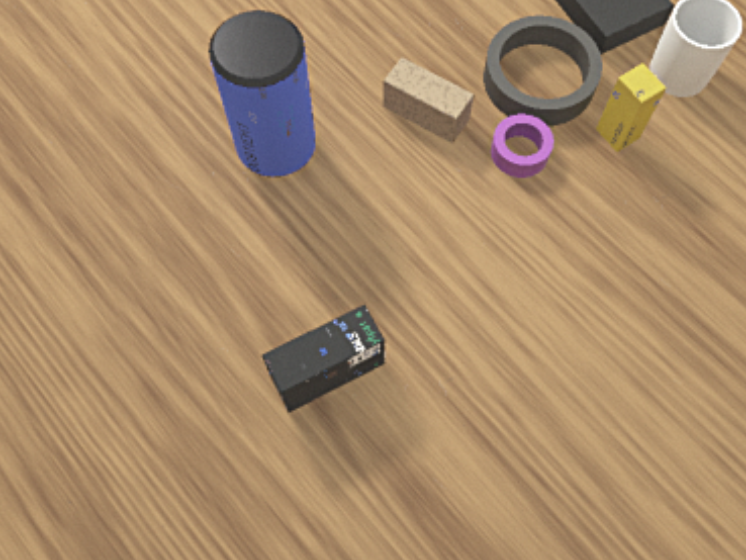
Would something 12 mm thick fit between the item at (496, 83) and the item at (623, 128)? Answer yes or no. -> Yes.
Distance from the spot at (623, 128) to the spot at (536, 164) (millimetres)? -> Approx. 75 mm.
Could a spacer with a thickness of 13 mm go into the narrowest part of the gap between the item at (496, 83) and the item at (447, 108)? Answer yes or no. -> Yes.
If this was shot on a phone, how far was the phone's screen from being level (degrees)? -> Approx. 24°.
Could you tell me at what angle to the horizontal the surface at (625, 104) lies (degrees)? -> Approx. 90°.
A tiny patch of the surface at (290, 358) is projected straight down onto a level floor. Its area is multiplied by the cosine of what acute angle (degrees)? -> Approx. 0°.
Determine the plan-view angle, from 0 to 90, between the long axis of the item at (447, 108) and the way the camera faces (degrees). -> Approx. 57°.
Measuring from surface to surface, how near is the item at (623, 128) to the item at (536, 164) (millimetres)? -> Approx. 45 mm.
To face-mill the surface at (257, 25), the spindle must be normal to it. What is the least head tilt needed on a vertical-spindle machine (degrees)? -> Approx. 0°.
